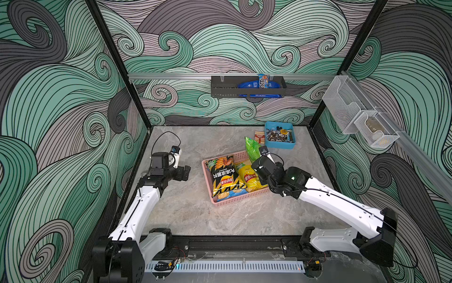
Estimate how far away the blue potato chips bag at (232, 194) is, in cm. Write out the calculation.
Edges: (216, 199), (247, 189)
Real size ≈ 16.1 cm
Size in the image = sqrt((247 - 216)^2 + (199 - 189)^2) = 33 px
Focal length ≈ 170 px
Distance = focal length * real size / size in the image = 170 * 16.1 / 33 = 82.9 cm
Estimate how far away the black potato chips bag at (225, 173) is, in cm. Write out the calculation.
Edges: (221, 156), (229, 190)
Real size ≈ 18.2 cm
Size in the image = sqrt((229 - 221)^2 + (190 - 156)^2) = 35 px
Distance = focal length * real size / size in the image = 170 * 18.2 / 35 = 88.4 cm
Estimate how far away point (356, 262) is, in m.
0.709
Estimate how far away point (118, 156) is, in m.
0.921
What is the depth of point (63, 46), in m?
0.609
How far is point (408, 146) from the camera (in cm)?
59.4
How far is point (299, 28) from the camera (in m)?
0.811
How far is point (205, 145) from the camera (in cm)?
112.4
